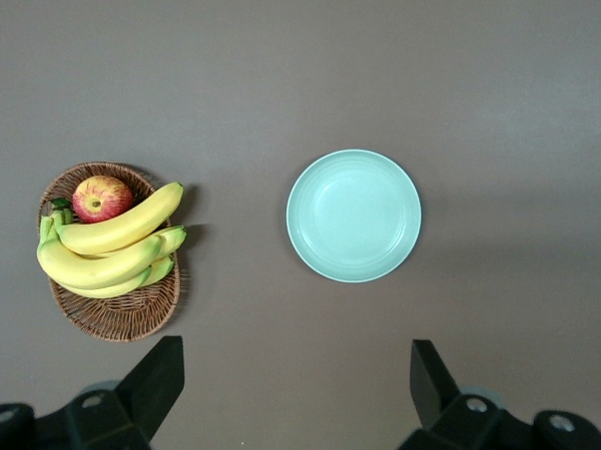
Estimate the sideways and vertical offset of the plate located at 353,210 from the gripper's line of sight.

right 5.7 centimetres / up 3.2 centimetres

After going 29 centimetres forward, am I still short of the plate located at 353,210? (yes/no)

yes

